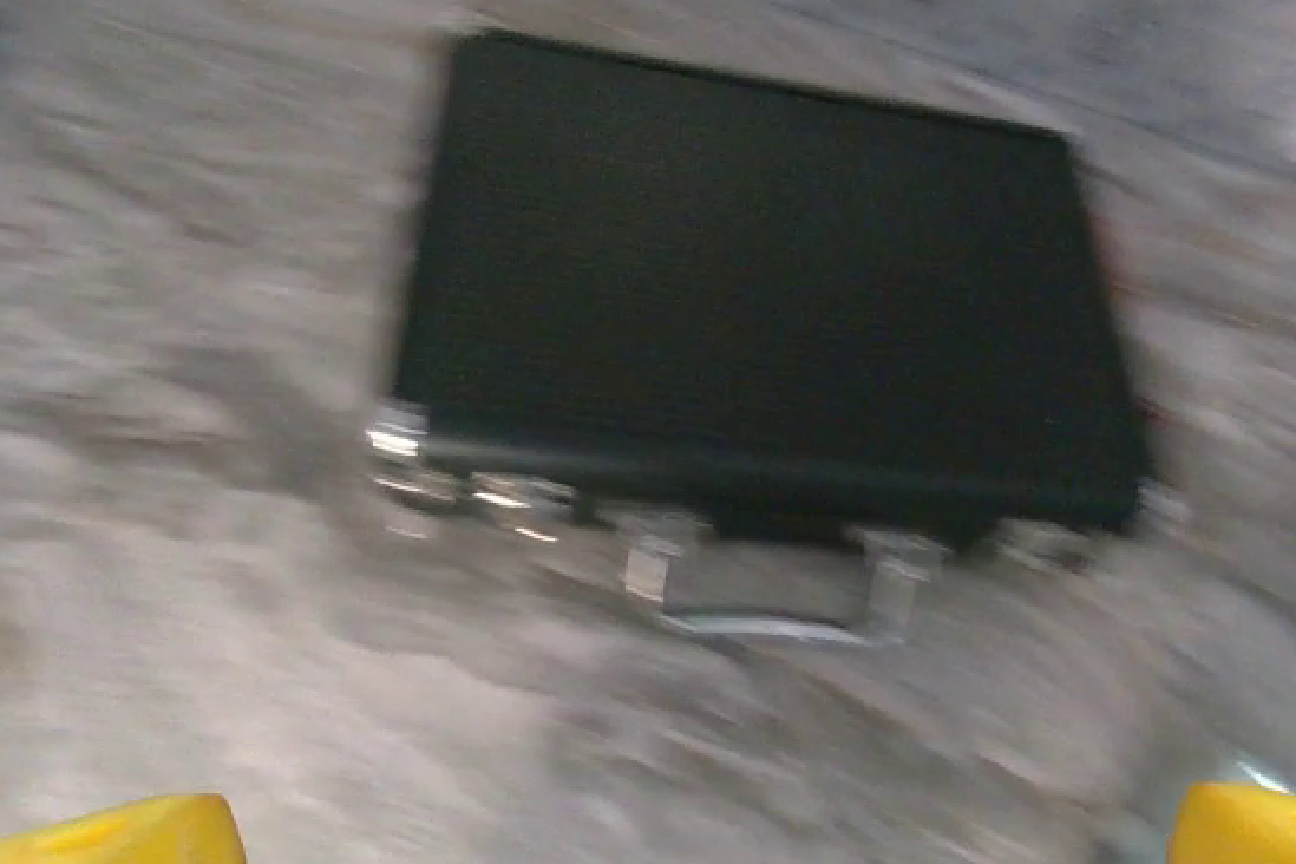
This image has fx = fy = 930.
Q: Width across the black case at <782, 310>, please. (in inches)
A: 11.0 in
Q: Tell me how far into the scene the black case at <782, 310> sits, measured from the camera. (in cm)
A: 35.0 cm
